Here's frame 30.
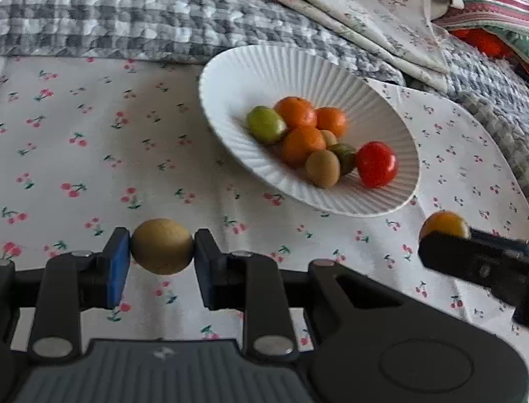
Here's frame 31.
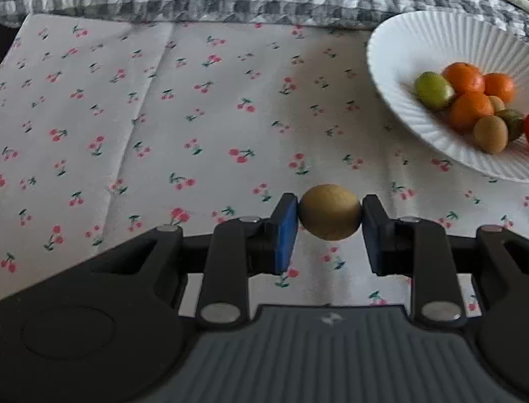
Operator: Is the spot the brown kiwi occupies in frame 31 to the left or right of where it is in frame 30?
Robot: Right.
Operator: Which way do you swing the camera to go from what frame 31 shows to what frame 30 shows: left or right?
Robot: Right.
